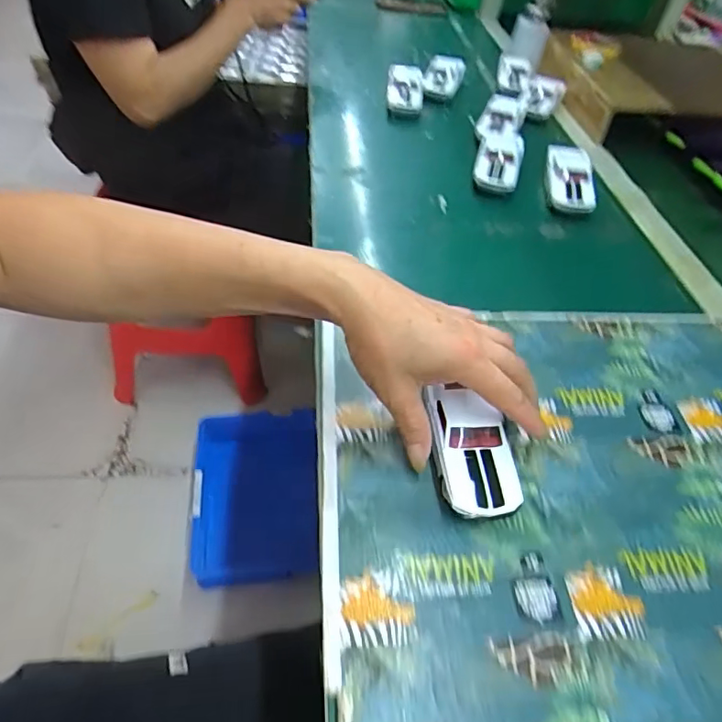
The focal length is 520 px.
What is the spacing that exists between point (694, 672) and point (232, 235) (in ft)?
1.265

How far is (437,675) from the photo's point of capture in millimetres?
294

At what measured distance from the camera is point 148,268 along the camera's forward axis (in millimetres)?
329

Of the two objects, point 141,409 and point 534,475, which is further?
point 141,409

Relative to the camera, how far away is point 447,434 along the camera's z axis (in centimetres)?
37.4

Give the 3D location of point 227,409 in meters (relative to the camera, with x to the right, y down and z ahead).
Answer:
(-0.318, 0.115, 1.249)

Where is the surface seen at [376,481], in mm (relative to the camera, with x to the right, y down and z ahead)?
(11, 87, 377)

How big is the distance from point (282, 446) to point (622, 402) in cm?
92.1

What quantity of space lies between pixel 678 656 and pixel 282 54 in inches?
57.85

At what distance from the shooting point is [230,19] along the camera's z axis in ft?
2.679

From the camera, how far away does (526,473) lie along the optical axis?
0.390 m

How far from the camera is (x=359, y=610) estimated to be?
1.037 feet

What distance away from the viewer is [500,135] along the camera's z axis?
727 millimetres

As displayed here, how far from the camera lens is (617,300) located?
57.1 cm

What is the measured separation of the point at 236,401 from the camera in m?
1.265

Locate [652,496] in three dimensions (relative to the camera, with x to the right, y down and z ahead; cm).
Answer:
(21.2, 9.8, 38.0)

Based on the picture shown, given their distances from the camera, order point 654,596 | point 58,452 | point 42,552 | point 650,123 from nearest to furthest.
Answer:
point 654,596
point 650,123
point 42,552
point 58,452

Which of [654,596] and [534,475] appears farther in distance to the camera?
[534,475]

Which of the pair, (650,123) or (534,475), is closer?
(534,475)

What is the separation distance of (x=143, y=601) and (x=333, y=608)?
0.827 meters

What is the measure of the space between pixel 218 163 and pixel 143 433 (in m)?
0.664

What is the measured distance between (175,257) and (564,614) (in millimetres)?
328

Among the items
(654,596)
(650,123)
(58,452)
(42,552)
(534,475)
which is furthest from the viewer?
(58,452)
